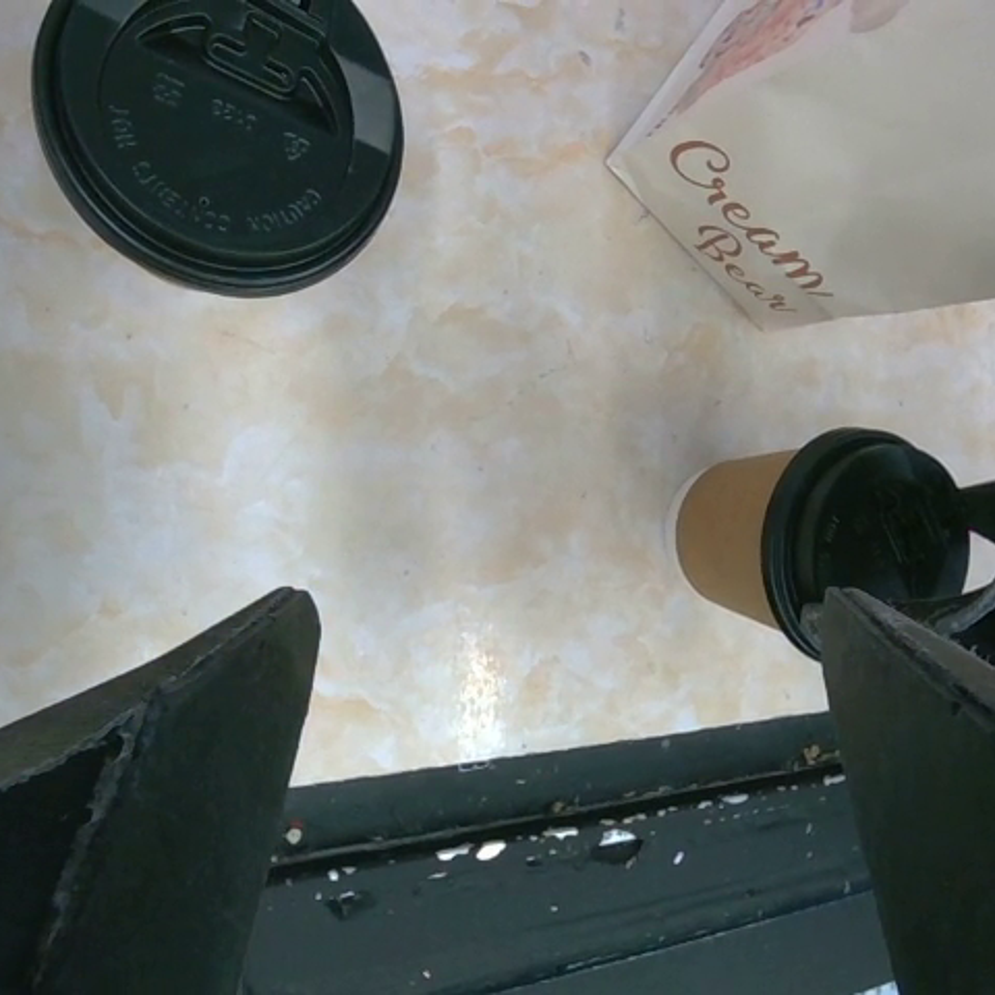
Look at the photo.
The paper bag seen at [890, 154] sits 214 mm from the gripper's fingertips.
